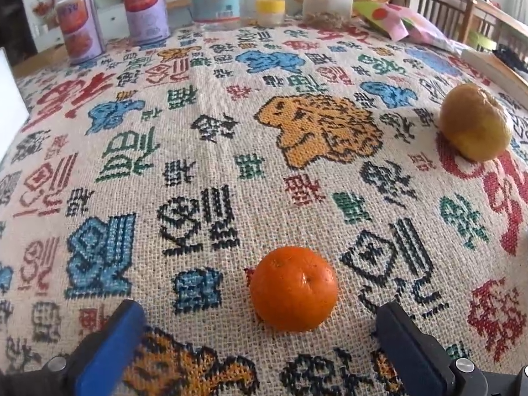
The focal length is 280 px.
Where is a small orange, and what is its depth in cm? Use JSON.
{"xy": [295, 295], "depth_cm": 9.2}
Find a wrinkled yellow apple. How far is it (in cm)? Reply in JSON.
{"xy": [475, 121], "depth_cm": 14.6}
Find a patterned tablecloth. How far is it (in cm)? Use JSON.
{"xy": [193, 160], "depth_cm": 16.7}
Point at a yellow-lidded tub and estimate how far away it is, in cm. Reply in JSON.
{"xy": [271, 12], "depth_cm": 34.5}
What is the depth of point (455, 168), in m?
0.166
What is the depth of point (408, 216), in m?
0.140
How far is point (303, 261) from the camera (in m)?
0.098
